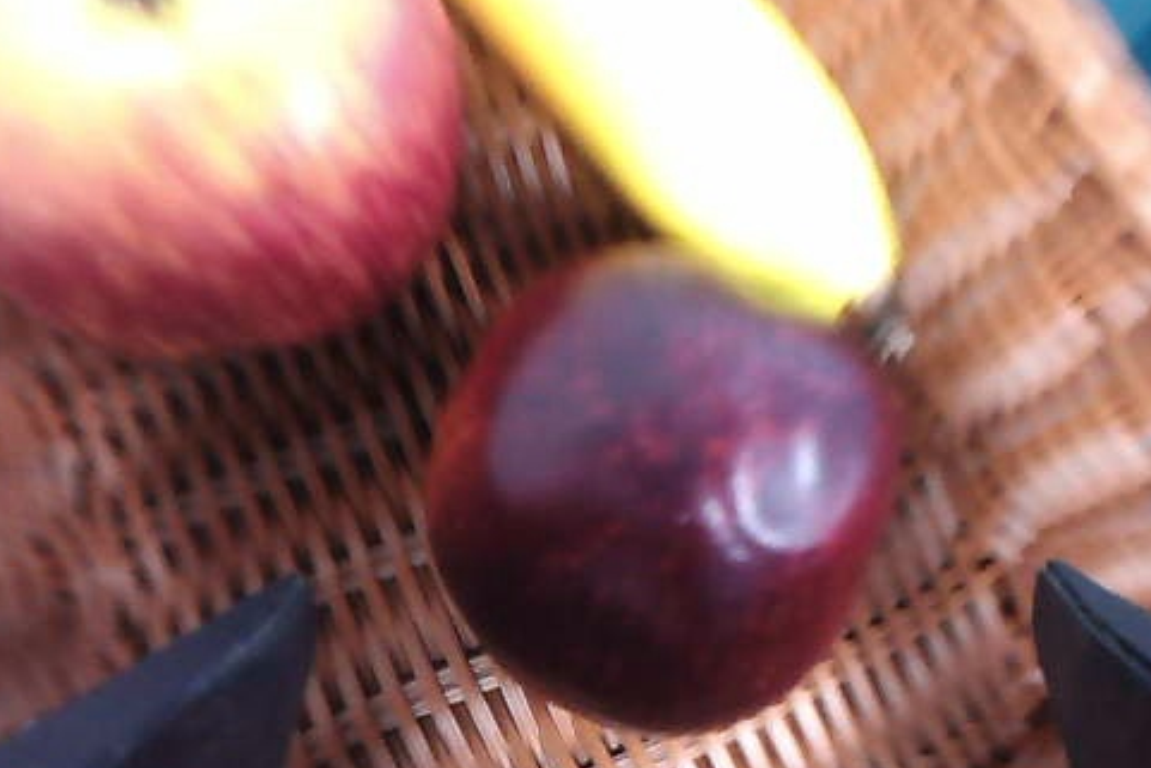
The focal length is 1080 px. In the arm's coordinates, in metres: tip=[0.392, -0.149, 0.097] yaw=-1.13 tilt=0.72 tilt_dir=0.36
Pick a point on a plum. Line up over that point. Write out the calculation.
Plum: at (661, 484)
Going straight down, the gripper lands at: (687, 600)
Error right in the picture: about -0.004 m
Error up in the picture: about 0.013 m
Picture right, in the arm's axes = (cos(yaw), sin(yaw)) = (cos(-1.13), sin(-1.13)) = (0.427, -0.904)
Picture up, in the arm's axes = (-sin(yaw), cos(yaw)) = (0.904, 0.427)
Move = error right * picture right + error up * picture up = -0.004 * (0.427, -0.904) + 0.013 * (0.904, 0.427) = (0.010, 0.009) m
Goal = tip + move = (0.392, -0.149) + (0.010, 0.009) = (0.402, -0.140) m
Length of the move = sqrt(0.010^2 + 0.009^2) = 0.013 m
Already lined up (within 0.02 m)? 0.013 < 0.02, so yes
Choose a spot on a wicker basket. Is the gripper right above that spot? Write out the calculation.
Wicker basket: at (1089, 245)
Going straight down, the gripper lands at: (687, 600)
Error right in the picture: about 0.058 m
Error up in the picture: about 0.051 m
Picture right, in the arm's axes = (cos(yaw), sin(yaw)) = (cos(-1.13), sin(-1.13)) = (0.427, -0.904)
Picture up, in the arm's axes = (-sin(yaw), cos(yaw)) = (0.904, 0.427)
Move = error right * picture right + error up * picture up = 0.058 * (0.427, -0.904) + 0.051 * (0.904, 0.427) = (0.071, -0.031) m
Goal = tip + move = (0.392, -0.149) + (0.071, -0.031) = (0.463, -0.180) m
Length of the move = sqrt(0.071^2 + (-0.031)^2) = 0.077 m
Lined up (within 0.02 m)? 0.077 >= 0.02, so no
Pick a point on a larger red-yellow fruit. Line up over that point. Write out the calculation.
Larger red-yellow fruit: at (171, 72)
Going straight down, the gripper lands at: (687, 600)
Error right in the picture: about -0.061 m
Error up in the picture: about 0.056 m
Picture right, in the arm's axes = (cos(yaw), sin(yaw)) = (cos(-1.13), sin(-1.13)) = (0.427, -0.904)
Picture up, in the arm's axes = (-sin(yaw), cos(yaw)) = (0.904, 0.427)
Move = error right * picture right + error up * picture up = -0.061 * (0.427, -0.904) + 0.056 * (0.904, 0.427) = (0.025, 0.079) m
Goal = tip + move = (0.392, -0.149) + (0.025, 0.079) = (0.417, -0.070) m
Length of the move = sqrt(0.025^2 + 0.079^2) = 0.083 m
Already lined up (within 0.02 m)? 0.083 >= 0.02, so no
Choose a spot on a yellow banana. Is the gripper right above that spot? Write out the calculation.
Yellow banana: at (611, 29)
Going straight down, the gripper lands at: (687, 600)
Error right in the picture: about -0.010 m
Error up in the picture: about 0.083 m
Picture right, in the arm's axes = (cos(yaw), sin(yaw)) = (cos(-1.13), sin(-1.13)) = (0.427, -0.904)
Picture up, in the arm's axes = (-sin(yaw), cos(yaw)) = (0.904, 0.427)
Move = error right * picture right + error up * picture up = -0.010 * (0.427, -0.904) + 0.083 * (0.904, 0.427) = (0.071, 0.044) m
Goal = tip + move = (0.392, -0.149) + (0.071, 0.044) = (0.463, -0.105) m
Length of the move = sqrt(0.071^2 + 0.044^2) = 0.084 m
Lined up (within 0.02 m)? 0.084 >= 0.02, so no
